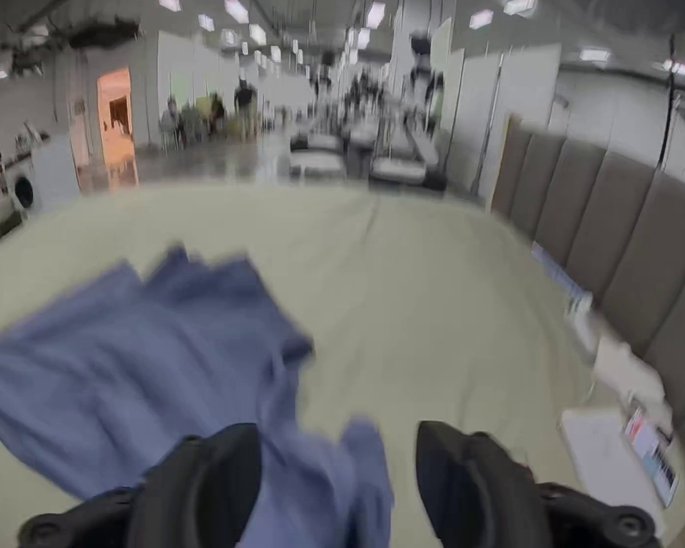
deeper object, the surface at (329, 352) vs the surface at (492, 101): surface at (492, 101)
est. distance the surface at (406, 525) to the surface at (329, 352) (millimeters): 208
the surface at (406, 525) depth from viewpoint (millimeters): 161
less depth (the surface at (504, 233) vs the surface at (414, 170)): surface at (504, 233)
